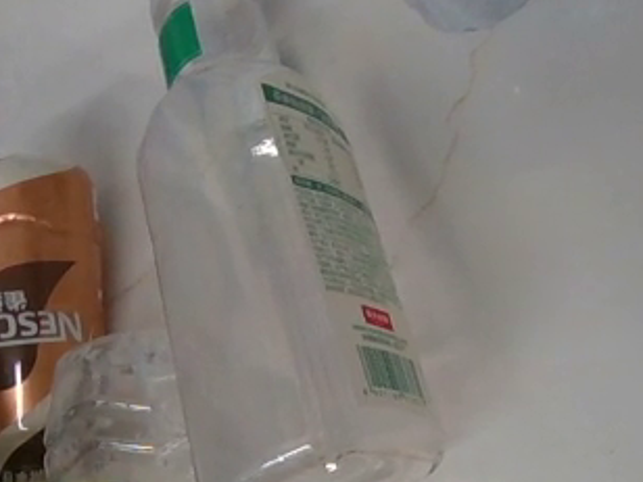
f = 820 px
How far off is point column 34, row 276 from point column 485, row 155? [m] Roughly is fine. 0.18 metres.
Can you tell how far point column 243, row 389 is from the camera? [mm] 214 millimetres.
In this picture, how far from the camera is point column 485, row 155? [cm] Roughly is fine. 26 centimetres.
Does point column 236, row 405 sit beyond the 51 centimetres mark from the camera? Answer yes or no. No.
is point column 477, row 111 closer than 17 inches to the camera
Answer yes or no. Yes.
